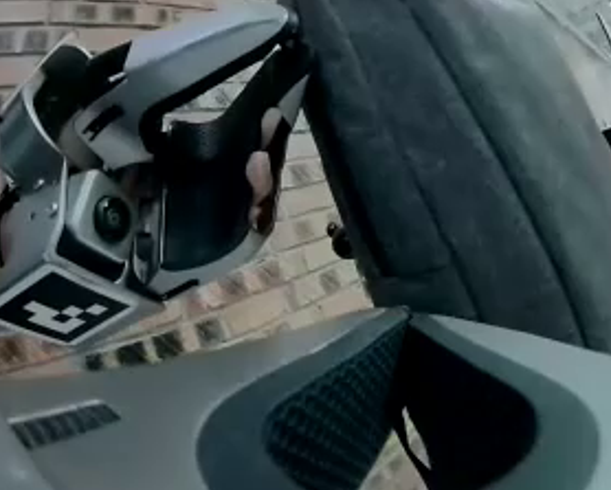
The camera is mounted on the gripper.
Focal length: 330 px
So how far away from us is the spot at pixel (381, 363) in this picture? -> roughly 10.1 cm
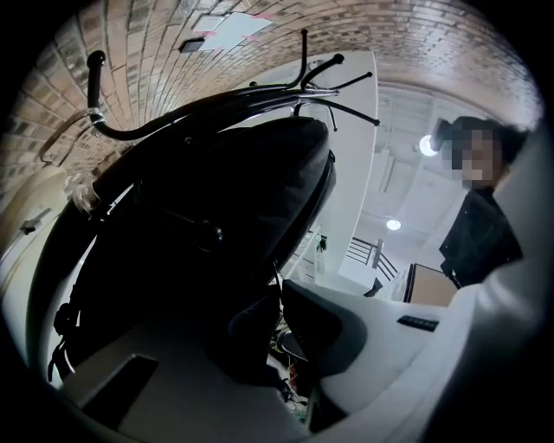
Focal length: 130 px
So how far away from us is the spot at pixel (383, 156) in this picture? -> roughly 280.1 cm
